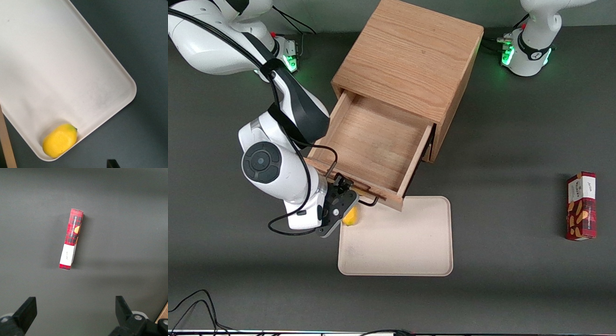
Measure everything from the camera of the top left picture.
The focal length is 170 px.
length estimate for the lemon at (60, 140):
8.3 centimetres
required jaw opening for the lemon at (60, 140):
4.8 centimetres
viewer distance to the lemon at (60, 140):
34.3 centimetres
